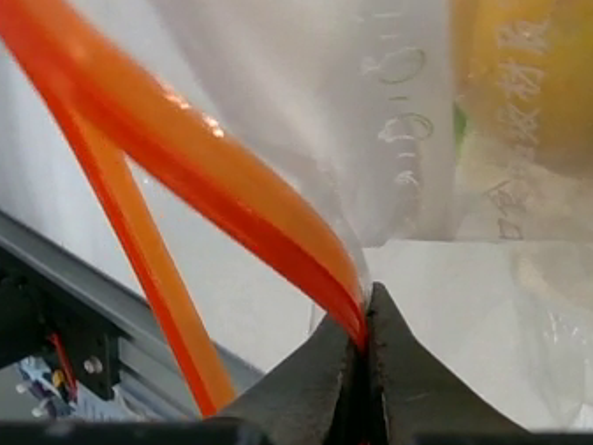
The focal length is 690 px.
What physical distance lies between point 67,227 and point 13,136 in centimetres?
8.3

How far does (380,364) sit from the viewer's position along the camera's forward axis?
0.349 feet

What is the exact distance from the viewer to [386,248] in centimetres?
34.2

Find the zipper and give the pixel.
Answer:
[148, 115]

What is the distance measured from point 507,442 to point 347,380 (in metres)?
0.069

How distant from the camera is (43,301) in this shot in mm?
566

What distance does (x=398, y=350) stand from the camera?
0.372ft

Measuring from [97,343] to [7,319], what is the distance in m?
0.075

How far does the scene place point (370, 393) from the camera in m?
0.095

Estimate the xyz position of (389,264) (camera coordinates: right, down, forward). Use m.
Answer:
(0.047, 0.021, 0.341)

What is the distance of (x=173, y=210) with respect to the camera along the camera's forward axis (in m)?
0.447

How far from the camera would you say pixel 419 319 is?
1.102ft

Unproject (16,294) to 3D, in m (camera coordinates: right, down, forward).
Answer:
(-0.219, 0.058, 0.563)

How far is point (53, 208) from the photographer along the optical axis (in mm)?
535
